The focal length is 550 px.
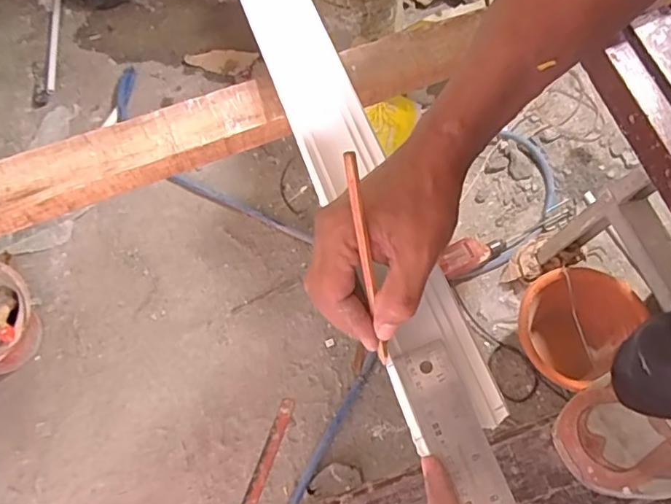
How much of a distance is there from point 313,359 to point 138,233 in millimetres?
545

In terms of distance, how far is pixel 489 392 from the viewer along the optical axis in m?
0.380

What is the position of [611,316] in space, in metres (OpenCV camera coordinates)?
(0.615, 0.142, 1.197)

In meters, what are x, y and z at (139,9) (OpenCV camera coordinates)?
(-0.627, -0.780, 1.809)

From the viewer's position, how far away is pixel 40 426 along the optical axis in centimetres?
120.2

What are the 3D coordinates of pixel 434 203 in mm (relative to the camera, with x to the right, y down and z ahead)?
(62, -30, 337)

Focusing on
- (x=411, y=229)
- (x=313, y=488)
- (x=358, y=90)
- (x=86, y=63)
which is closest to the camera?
(x=411, y=229)

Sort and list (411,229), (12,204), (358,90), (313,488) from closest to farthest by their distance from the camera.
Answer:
(411,229)
(12,204)
(358,90)
(313,488)

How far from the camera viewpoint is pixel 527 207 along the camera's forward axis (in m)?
1.382

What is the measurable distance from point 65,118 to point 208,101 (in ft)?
4.144

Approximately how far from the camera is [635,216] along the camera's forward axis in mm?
989

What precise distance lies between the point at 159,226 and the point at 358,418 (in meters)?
0.681

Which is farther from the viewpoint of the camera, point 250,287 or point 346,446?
point 250,287

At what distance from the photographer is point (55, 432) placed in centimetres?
119.8

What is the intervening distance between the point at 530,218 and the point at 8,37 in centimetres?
167.2

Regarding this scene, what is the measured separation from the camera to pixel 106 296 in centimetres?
133.6

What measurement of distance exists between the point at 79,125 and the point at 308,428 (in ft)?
3.466

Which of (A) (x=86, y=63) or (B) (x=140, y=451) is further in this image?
(A) (x=86, y=63)

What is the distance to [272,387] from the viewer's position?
4.054 feet

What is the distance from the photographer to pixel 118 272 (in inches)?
53.82

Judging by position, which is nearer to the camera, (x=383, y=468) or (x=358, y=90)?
(x=358, y=90)

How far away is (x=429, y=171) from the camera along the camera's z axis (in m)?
0.340

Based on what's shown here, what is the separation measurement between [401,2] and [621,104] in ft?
4.020
